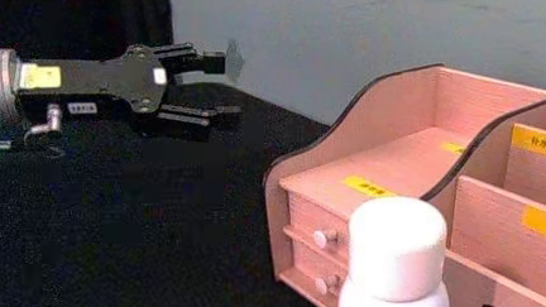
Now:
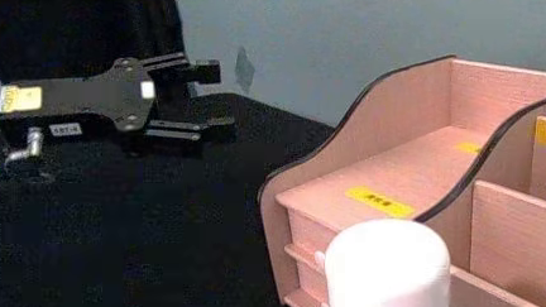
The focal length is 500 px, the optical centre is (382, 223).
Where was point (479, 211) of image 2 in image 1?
[461, 201]
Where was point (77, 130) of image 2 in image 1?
[93, 109]
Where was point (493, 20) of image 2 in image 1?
[477, 34]
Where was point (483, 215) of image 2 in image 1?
[464, 205]
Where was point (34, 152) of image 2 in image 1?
[54, 127]
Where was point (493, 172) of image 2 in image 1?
[474, 169]
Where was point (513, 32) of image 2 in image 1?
[494, 46]
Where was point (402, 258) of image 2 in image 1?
[411, 225]
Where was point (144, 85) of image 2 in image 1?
[157, 71]
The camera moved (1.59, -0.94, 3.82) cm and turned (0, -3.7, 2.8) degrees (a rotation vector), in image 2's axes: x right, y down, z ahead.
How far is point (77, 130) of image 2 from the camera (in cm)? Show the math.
In image 1: (93, 109)
Lens distortion: small
Corrected for the turn = (93, 109) rotated by (0, 3.7, -2.8) degrees = (130, 126)
Parallax in x = 130 - 77 = 53 px
Pixels from centre = 130 - 382 = -252 px
Depth = (focal length × move right - pixels from centre × move ahead) / parallax = (500 × 1.59 - (-252) × 3.82) / 53 = (795 - (-962.64)) / 53 = 1757.64 / 53 = 33.2 cm
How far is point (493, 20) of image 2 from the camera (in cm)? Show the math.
In image 1: (477, 34)
Lens distortion: small
Corrected for the turn = (477, 34) rotated by (0, 3.7, -2.8) degrees = (501, 26)
Parallax in x = 501 - 493 = 8 px, too small to triangulate
Estimated depth ≈ 44.4 cm
